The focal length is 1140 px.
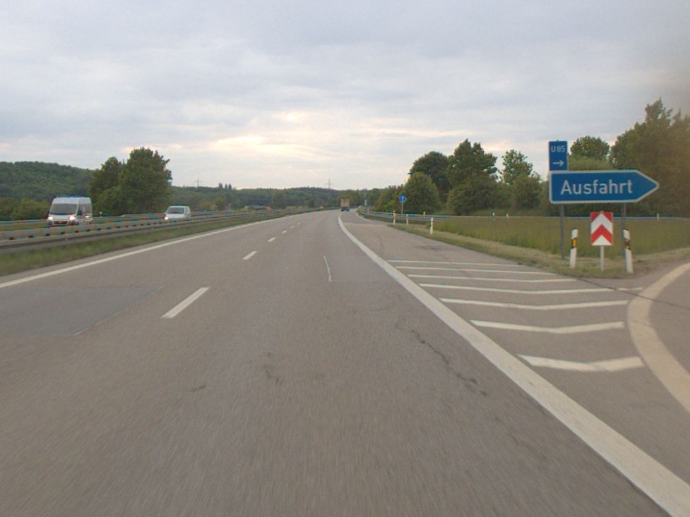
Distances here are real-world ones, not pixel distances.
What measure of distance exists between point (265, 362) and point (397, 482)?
4922mm

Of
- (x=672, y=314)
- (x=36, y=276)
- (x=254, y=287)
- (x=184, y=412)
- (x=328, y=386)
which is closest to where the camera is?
(x=184, y=412)

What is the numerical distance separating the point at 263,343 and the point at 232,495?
22.2 feet

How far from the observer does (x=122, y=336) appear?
43.7ft

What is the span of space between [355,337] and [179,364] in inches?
115

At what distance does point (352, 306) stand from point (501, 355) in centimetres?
590

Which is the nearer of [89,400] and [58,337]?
[89,400]

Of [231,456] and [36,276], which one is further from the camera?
[36,276]

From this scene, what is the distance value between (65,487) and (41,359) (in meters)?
5.30

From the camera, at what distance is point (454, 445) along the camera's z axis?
739cm

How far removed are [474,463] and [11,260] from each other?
903 inches

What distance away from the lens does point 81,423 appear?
8.08 metres

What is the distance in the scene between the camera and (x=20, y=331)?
45.5ft

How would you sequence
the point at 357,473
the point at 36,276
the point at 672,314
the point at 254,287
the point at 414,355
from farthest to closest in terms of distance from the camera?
the point at 36,276 > the point at 254,287 > the point at 672,314 > the point at 414,355 > the point at 357,473

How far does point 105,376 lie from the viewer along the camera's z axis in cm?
1020

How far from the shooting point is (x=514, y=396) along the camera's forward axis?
30.5ft

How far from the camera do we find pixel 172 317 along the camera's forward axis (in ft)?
51.4

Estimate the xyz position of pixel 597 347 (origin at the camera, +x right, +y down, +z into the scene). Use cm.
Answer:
(279, 93, 1263)

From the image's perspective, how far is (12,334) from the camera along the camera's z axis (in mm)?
13407

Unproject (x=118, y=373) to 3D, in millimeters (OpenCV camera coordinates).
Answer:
(-2065, 998, 10448)

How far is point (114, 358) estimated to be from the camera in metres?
11.3

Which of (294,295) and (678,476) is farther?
(294,295)

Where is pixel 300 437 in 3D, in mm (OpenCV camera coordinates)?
(-299, 1143, 7685)
